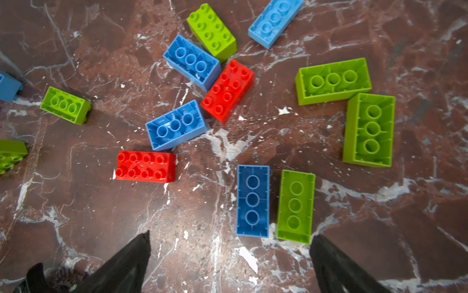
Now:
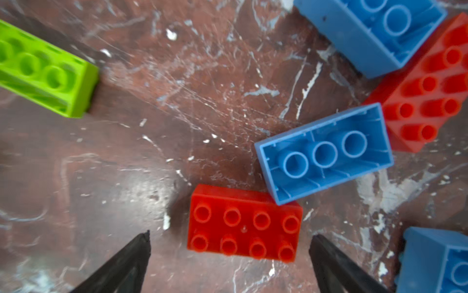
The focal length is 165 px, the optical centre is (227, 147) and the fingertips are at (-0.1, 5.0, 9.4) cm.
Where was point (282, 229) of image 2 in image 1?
[155, 162]
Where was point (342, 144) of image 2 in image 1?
[182, 119]
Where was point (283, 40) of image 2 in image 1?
[170, 81]
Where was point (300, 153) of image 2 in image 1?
[164, 125]
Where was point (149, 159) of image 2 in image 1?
[109, 142]
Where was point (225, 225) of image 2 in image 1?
[130, 162]
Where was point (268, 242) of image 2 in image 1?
[149, 169]
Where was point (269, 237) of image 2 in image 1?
[149, 166]
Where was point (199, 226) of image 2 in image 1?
[119, 164]
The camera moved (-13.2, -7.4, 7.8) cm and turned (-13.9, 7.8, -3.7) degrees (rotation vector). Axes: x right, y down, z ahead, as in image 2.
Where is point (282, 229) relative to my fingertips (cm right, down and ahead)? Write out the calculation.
Same point in image 1: (155, 162)
Lens distortion: small
Without the rotation = (155, 162) rotated by (13.9, -7.8, 3.7) degrees = (126, 115)
Parallax in x = 126 − 282 = -156 px
Pixels from centre = 126 − 227 = -101 px
Depth = (focal length × move right − pixels from centre × move ahead) / parallax = (165 × (-13.2) − (-101) × 7.8) / (-156) = (-2178 − (-787.8)) / (-156) = -1390.2 / (-156) = 8.9 cm
Right of the camera ≈ 3.0 cm
Down from the camera ≈ 4.1 cm
From the fingertips = (right, down, depth) − fingertips = (3.0, 4.1, 8.9) − (-0.1, 5.0, 9.4) = (3.1, -0.9, -0.5) cm
Between the fingers? maybe
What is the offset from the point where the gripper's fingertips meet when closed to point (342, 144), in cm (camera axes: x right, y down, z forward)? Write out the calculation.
Same point in image 1: (182, 119)
Lens distortion: small
Without the rotation = (182, 119) rotated by (13.9, -7.8, 3.7) degrees = (156, 68)
Parallax in x = 156 − 342 = -186 px
Pixels from centre = 156 − 227 = -71 px
Depth = (focal length × move right − pixels from centre × move ahead) / parallax = (165 × (-13.2) − (-71) × 7.8) / (-186) = (-2178 − (-553.8)) / (-186) = -1624.2 / (-186) = 8.7 cm
Right of the camera = (x − centre x) × depth / focal length = (342 − 227) × 8.7 / 165 = 6.1 cm
Down from the camera = (y − centre y) × depth / focal length = (144 − 147) × 8.7 / 165 = -0.2 cm
From the fingertips = (right, down, depth) − fingertips = (6.1, -0.2, 8.7) − (-0.1, 5.0, 9.4) = (6.2, -5.2, -0.7) cm
Between the fingers? no
